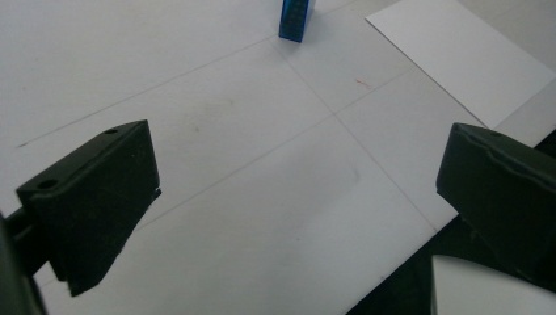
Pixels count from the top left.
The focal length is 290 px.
**how far between the paper @ <462, 55> and the blue block @ <295, 19>**
0.157 metres

**Which is further into the scene, the blue block @ <295, 19> or pixel <437, 240>?**
The blue block @ <295, 19>

**I want to know how far pixel <377, 118> is from the camera.**
0.219 metres

**What depth does the camera see the paper @ <462, 55> at?**
0.258 metres

**Q: distance between pixel <211, 150> and pixel <377, 118>?**
0.126 metres

